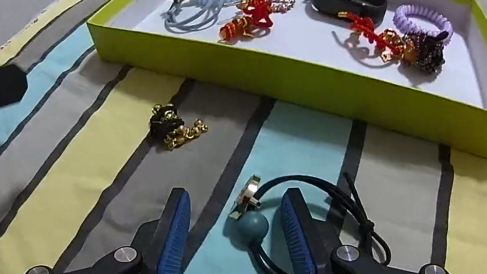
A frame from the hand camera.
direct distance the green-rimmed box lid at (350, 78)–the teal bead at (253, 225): 3 inches
